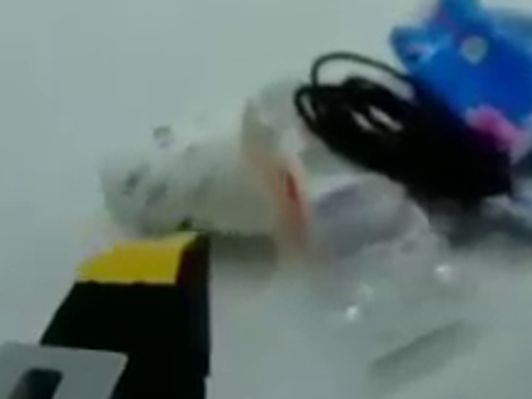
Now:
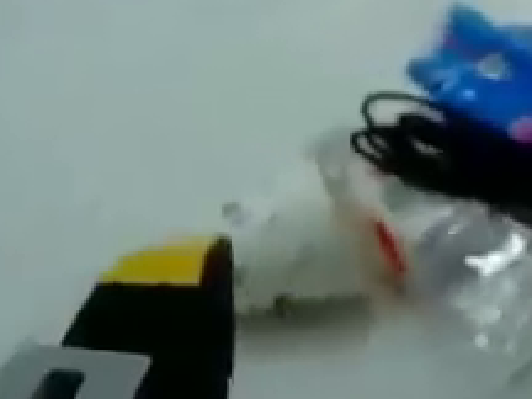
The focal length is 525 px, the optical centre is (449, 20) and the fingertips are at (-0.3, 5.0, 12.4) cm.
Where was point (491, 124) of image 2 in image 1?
[451, 107]
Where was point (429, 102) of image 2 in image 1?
[397, 72]
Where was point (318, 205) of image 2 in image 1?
[231, 143]
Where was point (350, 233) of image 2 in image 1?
[260, 177]
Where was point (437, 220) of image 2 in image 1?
[340, 186]
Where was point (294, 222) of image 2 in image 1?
[209, 155]
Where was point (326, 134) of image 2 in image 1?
[278, 83]
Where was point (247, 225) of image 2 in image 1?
[170, 149]
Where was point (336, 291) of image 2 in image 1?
[239, 228]
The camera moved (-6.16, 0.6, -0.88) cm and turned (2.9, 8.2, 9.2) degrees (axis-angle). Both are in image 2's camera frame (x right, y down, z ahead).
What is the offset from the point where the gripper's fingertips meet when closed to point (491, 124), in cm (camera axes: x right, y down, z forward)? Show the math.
In image 1: (451, 107)
Lens distortion: small
With the camera's turn undone = (451, 107) rotated by (-2.9, -8.2, -9.2) degrees = (392, 140)
Disparity in x = 392 - 491 = -99 px
Pixels from centre = 392 - 449 = -57 px
Depth = (focal length * move right - pixels from centre * move ahead) / disparity = (525 * (-6.16) - (-57) * (-0.88)) / (-99) = (-3234 - 50.16) / (-99) = -3284.16 / (-99) = 33.2 cm
Right of the camera ≈ 2.7 cm
Down from the camera ≈ 6.7 cm
Offset = (right, down, depth) - fingertips = (2.7, 6.7, 33.2) - (-0.3, 5.0, 12.4) = (3.0, 1.7, 20.8) cm
If I closed now, would that point be between the fingertips? no
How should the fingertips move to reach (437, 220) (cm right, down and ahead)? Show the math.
In image 1: (340, 186)
Lens distortion: small
With the camera's turn undone = (340, 186) rotated by (-2.9, -8.2, -9.2) degrees = (288, 245)
Disparity in x = 288 - 437 = -149 px
Pixels from centre = 288 - 449 = -161 px
Depth = (focal length * move right - pixels from centre * move ahead) / disparity = (525 * (-6.16) - (-161) * (-0.88)) / (-149) = (-3234 - 141.68) / (-149) = -3375.68 / (-149) = 22.7 cm
Right of the camera ≈ -0.6 cm
Down from the camera ≈ 9.1 cm
Offset = (right, down, depth) - fingertips = (-0.6, 9.1, 22.7) - (-0.3, 5.0, 12.4) = (-0.3, 4.1, 10.3) cm
If I closed now, would that point be between the fingertips? no
